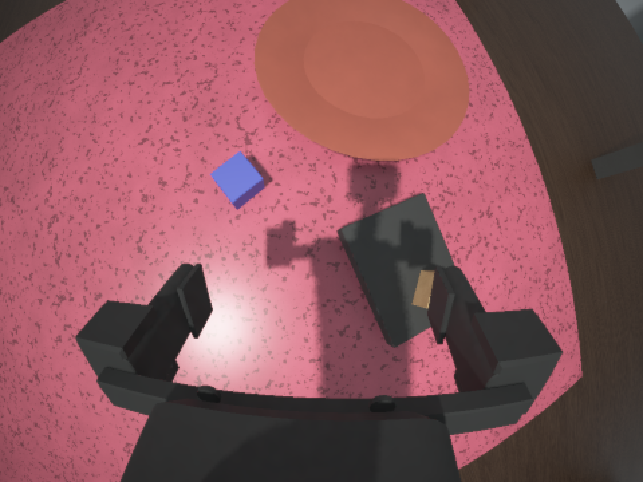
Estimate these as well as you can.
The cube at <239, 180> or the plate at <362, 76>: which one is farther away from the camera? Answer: The plate
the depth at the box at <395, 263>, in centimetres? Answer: 25.3 centimetres
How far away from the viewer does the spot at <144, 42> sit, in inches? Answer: 10.2 inches
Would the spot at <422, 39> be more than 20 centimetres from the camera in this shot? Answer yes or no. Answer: Yes
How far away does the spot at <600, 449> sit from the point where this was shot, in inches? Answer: 44.8 inches
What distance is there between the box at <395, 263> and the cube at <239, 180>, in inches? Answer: 5.6 inches
